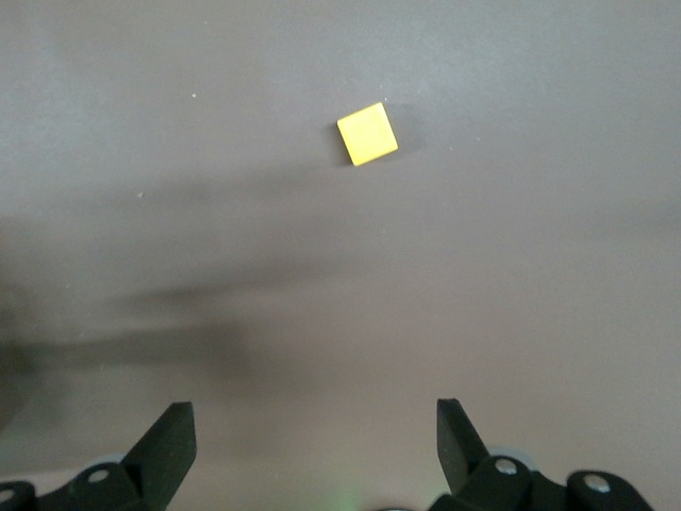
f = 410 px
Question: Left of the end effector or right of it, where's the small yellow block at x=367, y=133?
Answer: right

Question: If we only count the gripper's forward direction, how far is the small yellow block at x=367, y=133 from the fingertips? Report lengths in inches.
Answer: 10.9

